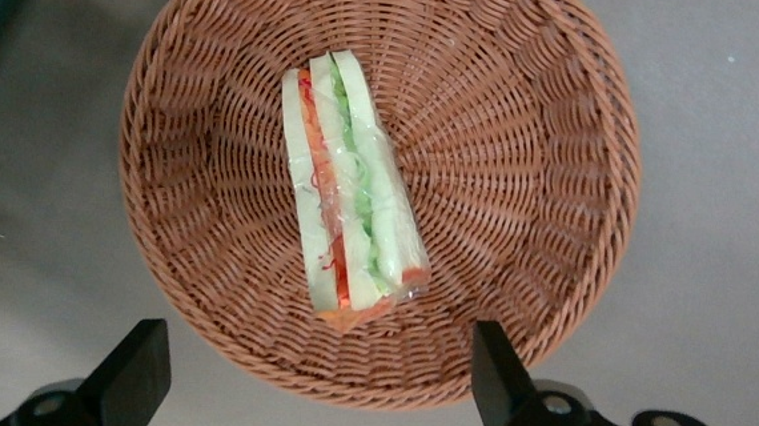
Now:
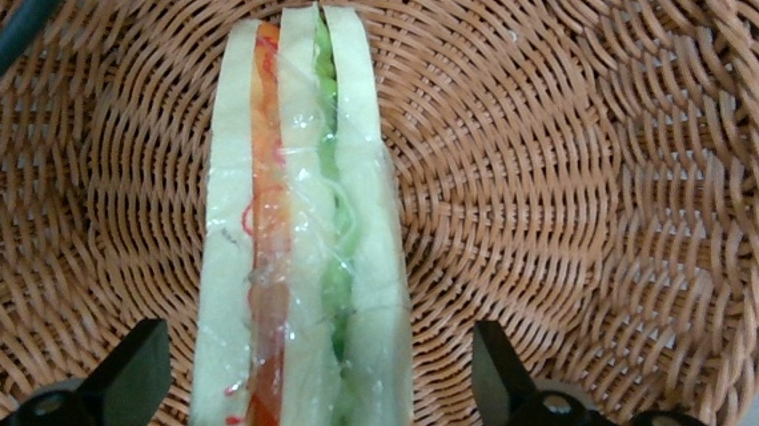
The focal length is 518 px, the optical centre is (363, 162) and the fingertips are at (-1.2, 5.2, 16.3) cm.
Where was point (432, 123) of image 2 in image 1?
[412, 106]
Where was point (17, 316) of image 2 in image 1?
[182, 236]
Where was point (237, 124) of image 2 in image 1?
[298, 133]
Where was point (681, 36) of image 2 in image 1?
[543, 26]
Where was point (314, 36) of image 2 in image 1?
[330, 73]
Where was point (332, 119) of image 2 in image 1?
[347, 119]
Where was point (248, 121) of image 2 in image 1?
[303, 130]
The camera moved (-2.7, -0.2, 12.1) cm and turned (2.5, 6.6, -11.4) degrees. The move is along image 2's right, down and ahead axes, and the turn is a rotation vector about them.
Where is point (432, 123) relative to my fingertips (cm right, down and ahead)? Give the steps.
Same point in image 1: (412, 106)
Lens distortion: small
Corrected for the turn = (412, 106) rotated by (-2.5, -6.6, 11.4) degrees = (360, 134)
Shift in x = 360 − 432 = -72 px
Pixels from centre = 360 − 363 = -3 px
Depth = (focal length × move right − pixels from centre × move ahead) ÷ shift = (518 × (-2.7) − (-3) × 12.1) ÷ (-72) = (-1398.6 − (-36.3)) ÷ (-72) = -1362.3 ÷ (-72) = 18.9 cm
Right of the camera = (x − centre x) × depth ÷ focal length = (432 − 363) × 18.9 ÷ 518 = 2.5 cm
Down from the camera = (y − centre y) × depth ÷ focal length = (123 − 162) × 18.9 ÷ 518 = -1.4 cm
From the fingertips = (right, down, depth) − fingertips = (2.5, -1.4, 18.9) − (-1.2, 5.2, 16.3) = (3.7, -6.6, 2.6) cm
Would the fingertips close on that exact spot? no
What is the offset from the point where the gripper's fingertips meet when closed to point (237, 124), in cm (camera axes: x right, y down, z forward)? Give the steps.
Same point in image 1: (298, 133)
Lens distortion: small
Corrected for the turn = (298, 133) rotated by (-2.5, -6.6, 11.4) degrees = (242, 137)
Shift in y = 137 − 124 = 13 px
Pixels from centre = 137 − 162 = -25 px
Depth = (focal length × move down − pixels from centre × move ahead) ÷ shift = (518 × (-0.2) − (-25) × 12.1) ÷ 13 = (-103.6 − (-302.5)) ÷ 13 = 198.9 ÷ 13 = 15.3 cm
Right of the camera = (x − centre x) × depth ÷ focal length = (237 − 363) × 15.3 ÷ 518 = -3.7 cm
Down from the camera = (y − centre y) × depth ÷ focal length = (124 − 162) × 15.3 ÷ 518 = -1.1 cm
From the fingertips = (right, down, depth) − fingertips = (-3.7, -1.1, 15.3) − (-1.2, 5.2, 16.3) = (-2.5, -6.3, -1.0) cm
Would the fingertips close on that exact spot? no
